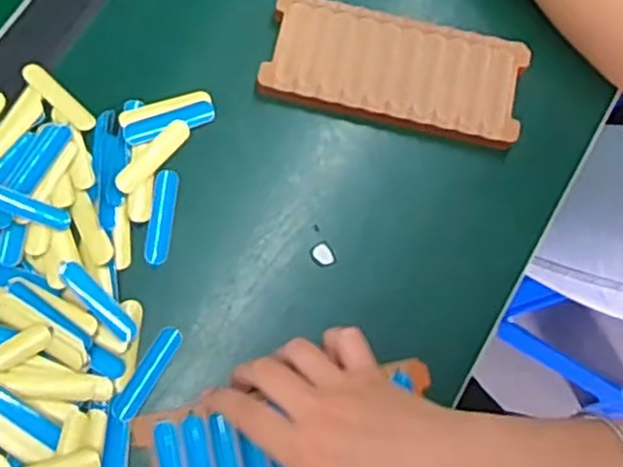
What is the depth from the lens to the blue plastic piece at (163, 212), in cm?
46.1
